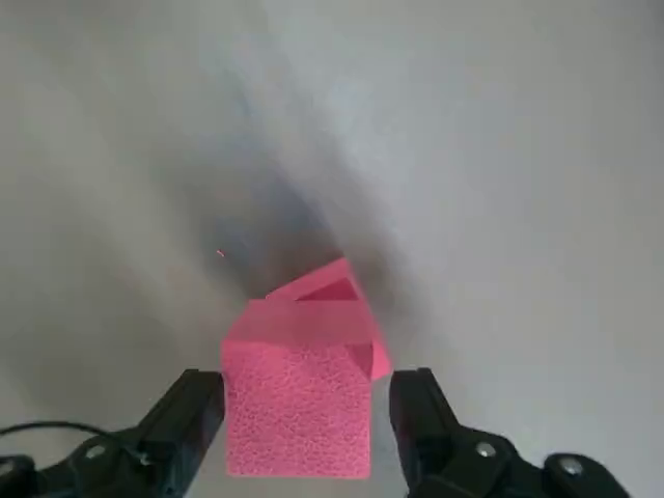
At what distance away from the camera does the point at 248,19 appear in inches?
9.75

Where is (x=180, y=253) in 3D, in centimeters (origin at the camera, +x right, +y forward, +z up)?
(-10.6, 27.4, 0.0)

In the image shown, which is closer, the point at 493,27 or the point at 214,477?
the point at 493,27

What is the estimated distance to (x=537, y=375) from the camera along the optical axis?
0.287 m

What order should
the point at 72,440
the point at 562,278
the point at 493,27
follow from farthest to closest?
the point at 72,440 > the point at 562,278 > the point at 493,27

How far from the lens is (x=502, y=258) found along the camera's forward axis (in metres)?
0.272

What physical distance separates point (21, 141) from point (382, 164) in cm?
23.7

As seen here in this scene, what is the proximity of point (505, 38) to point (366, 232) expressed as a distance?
0.149 meters

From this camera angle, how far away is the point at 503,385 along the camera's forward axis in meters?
0.288

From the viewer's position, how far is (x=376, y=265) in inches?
10.78

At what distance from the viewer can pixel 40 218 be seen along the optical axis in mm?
270

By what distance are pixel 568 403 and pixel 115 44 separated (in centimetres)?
39.4

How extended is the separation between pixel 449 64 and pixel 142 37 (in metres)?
0.194

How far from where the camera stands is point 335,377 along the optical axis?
6.26 inches

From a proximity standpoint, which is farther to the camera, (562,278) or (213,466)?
(213,466)

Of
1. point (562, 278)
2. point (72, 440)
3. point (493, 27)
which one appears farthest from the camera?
point (72, 440)

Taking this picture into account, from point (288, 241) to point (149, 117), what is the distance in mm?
120

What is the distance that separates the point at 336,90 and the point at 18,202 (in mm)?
226

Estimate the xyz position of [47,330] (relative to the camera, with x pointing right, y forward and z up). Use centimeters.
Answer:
(-20.6, 28.4, -5.5)

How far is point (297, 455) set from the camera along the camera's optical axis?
6.45 inches

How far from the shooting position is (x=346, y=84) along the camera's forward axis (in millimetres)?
254

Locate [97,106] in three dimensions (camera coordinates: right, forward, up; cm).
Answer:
(-15.4, 25.7, 9.5)

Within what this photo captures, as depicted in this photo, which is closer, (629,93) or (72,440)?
(629,93)
